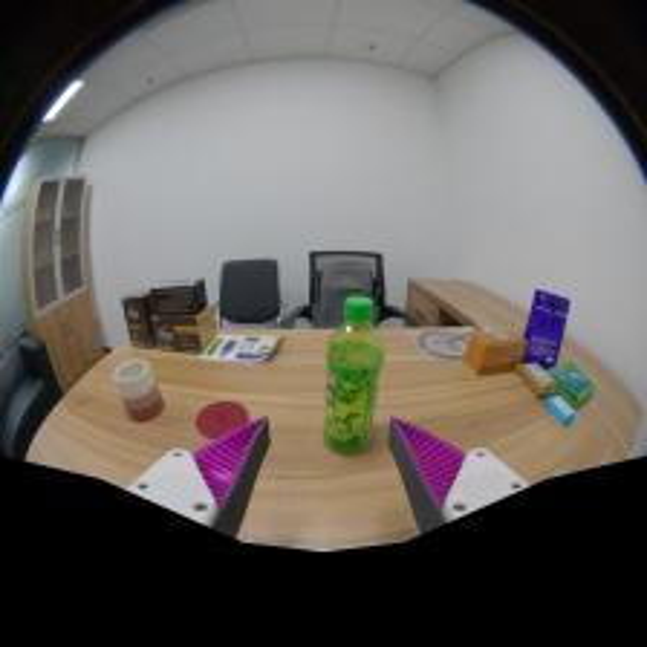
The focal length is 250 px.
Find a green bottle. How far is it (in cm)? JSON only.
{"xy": [350, 379], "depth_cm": 25.2}
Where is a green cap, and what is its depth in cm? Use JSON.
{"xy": [359, 307], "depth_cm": 24.2}
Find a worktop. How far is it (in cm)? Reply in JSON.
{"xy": [304, 498], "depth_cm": 23.4}
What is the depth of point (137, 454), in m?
0.245
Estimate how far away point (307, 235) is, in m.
1.638
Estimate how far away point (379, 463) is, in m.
0.282
